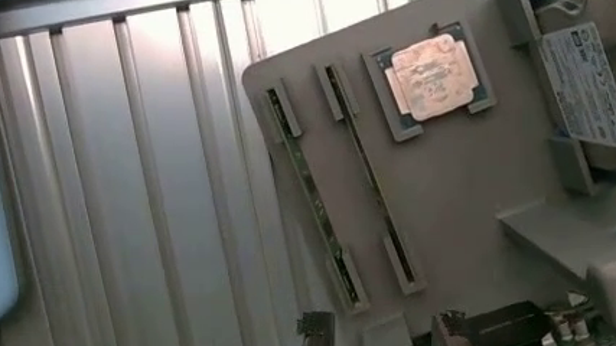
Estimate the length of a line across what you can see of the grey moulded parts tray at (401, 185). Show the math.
True size ~ 17.0 cm
Edges: (293, 213), (552, 124)
Apparent size = sqrt((552 - 293)**2 + (213 - 124)**2) = 274 px
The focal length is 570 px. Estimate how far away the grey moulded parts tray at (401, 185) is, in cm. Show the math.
Depth = focal length * true size / apparent size = 570 * 17.0 / 274 = 35.4 cm
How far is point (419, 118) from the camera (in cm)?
33.4
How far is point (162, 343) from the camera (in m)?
0.362
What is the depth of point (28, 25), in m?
0.347
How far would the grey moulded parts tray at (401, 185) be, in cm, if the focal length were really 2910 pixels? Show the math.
Depth = focal length * true size / apparent size = 2910 * 17.0 / 274 = 180.5 cm
